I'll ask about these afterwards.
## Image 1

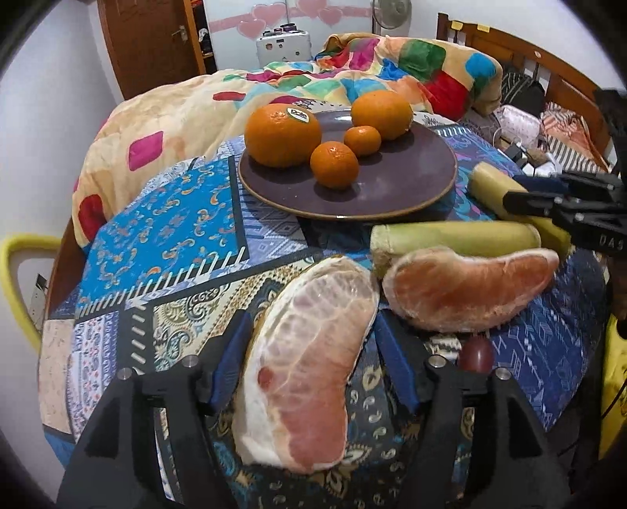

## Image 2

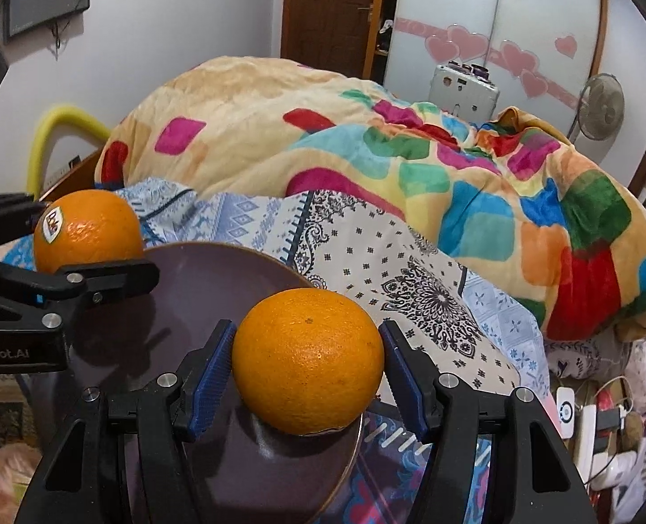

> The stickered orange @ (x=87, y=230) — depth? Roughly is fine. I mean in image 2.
0.09 m
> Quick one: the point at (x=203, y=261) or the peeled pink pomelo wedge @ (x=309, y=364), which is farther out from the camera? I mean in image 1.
the point at (x=203, y=261)
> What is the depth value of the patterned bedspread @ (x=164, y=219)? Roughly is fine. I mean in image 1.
0.19 m
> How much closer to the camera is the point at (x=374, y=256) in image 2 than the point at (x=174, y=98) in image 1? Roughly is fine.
0.24 m
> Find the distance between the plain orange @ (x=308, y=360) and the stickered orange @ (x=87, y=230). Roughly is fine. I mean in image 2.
0.11 m
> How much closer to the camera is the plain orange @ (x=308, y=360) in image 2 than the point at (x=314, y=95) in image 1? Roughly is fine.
0.35 m
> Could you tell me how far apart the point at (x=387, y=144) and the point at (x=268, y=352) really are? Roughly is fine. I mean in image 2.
0.46 m
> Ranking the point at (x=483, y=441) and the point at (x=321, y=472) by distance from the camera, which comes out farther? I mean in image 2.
the point at (x=483, y=441)
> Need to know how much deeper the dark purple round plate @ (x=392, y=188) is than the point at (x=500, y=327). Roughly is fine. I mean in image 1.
0.07 m
